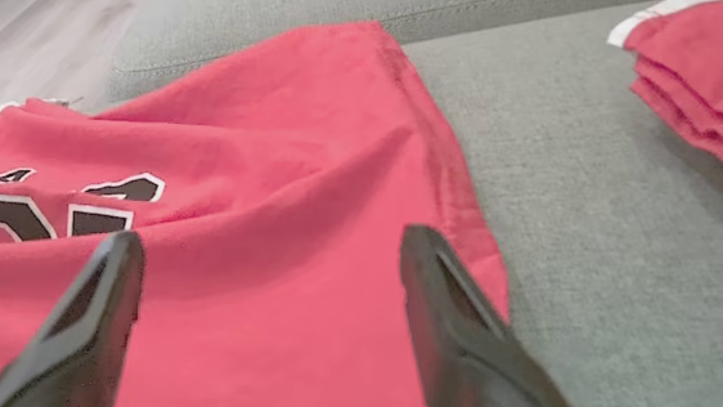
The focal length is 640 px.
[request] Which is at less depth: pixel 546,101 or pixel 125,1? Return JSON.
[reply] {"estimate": "pixel 546,101"}
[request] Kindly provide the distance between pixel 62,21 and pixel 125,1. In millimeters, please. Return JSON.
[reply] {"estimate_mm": 218}
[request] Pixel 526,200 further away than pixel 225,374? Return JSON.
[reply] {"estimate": true}
